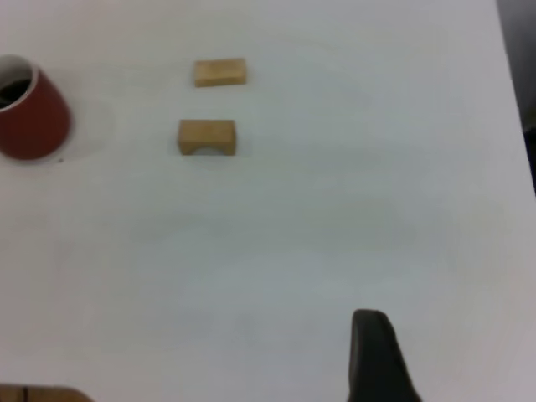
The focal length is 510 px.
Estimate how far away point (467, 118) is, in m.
0.593
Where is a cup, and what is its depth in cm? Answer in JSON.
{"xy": [29, 117], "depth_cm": 54.1}
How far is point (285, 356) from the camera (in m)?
0.473
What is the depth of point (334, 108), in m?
0.608
